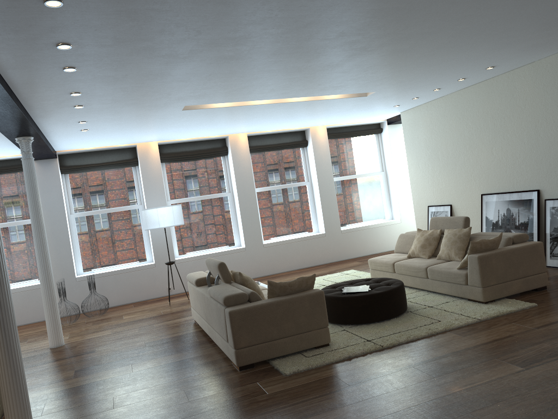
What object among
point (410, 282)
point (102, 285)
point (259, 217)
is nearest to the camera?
point (410, 282)

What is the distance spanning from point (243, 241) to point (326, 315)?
5.32 m

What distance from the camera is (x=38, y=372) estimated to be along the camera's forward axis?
5.54m

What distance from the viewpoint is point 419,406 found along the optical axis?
3.35 m

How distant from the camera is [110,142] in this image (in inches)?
340

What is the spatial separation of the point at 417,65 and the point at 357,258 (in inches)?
215

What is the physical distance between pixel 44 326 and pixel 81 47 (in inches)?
234

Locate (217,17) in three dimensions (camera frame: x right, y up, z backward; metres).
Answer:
(-0.47, 1.46, -3.68)

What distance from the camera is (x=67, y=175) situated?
30.4ft

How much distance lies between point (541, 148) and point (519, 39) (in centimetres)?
213

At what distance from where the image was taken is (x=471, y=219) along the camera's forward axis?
8703mm

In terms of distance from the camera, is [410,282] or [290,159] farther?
[290,159]

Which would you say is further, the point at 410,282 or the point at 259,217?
the point at 259,217

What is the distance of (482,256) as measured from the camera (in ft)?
18.2

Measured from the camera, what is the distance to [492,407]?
319 cm

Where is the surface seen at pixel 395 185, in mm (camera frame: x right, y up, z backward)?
(2728, 553, -11279)

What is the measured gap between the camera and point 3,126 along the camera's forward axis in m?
5.78

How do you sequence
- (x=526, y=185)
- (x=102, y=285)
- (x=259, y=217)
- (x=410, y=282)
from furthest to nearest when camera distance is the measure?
1. (x=259, y=217)
2. (x=102, y=285)
3. (x=526, y=185)
4. (x=410, y=282)

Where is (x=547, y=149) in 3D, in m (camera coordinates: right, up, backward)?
(3.90, 0.87, -7.01)

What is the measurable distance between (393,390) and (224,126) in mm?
6113

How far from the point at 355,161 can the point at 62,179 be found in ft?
20.7

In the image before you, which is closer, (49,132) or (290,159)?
(49,132)

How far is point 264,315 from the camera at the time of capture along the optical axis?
4.66m
